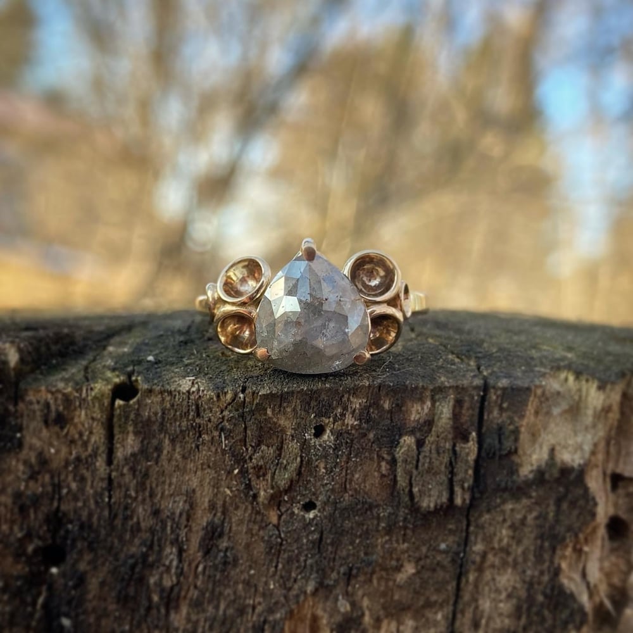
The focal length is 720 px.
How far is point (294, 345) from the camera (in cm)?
6.0
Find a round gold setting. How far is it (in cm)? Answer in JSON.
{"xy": [373, 275], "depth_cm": 6.6}
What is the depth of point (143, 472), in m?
0.059
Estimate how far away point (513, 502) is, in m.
0.062
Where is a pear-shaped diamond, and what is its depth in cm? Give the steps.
Location: (312, 318)
Edges: (299, 252), (322, 373)
Span in the image = √((322 - 299)² + (373 - 252)²) = 123 px
True span ≈ 1.0 cm
Depth = focal length · true span / span in the image = 720 · 1.0 / 123 = 5.9 cm
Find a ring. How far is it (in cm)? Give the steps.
Location: (311, 310)
Edges: (197, 308), (425, 306)
Span in the image = √((425 - 197)² + (308 - 306)²) = 228 px
True span ≈ 1.9 cm
Depth = focal length · true span / span in the image = 720 · 1.9 / 228 = 6.0 cm
